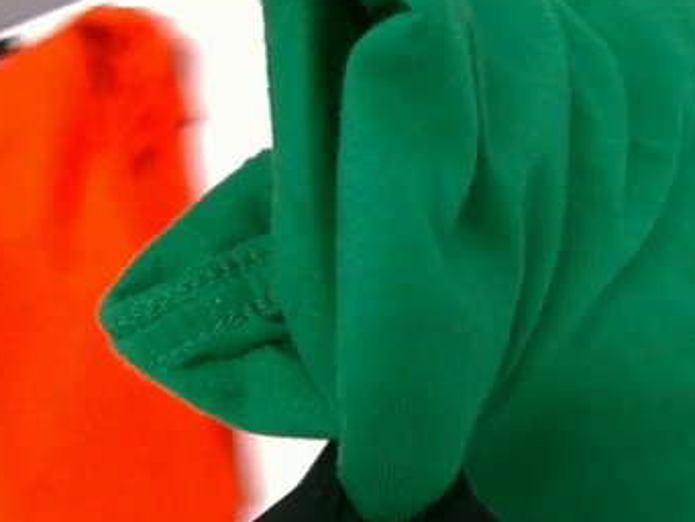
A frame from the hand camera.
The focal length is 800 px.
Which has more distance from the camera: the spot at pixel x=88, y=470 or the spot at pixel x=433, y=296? spot at pixel x=88, y=470
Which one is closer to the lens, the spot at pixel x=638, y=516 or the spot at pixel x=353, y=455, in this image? spot at pixel x=353, y=455
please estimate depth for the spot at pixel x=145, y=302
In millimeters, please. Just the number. 140
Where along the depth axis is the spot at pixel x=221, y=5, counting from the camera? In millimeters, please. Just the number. 349
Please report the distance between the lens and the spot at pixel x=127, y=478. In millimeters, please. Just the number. 317
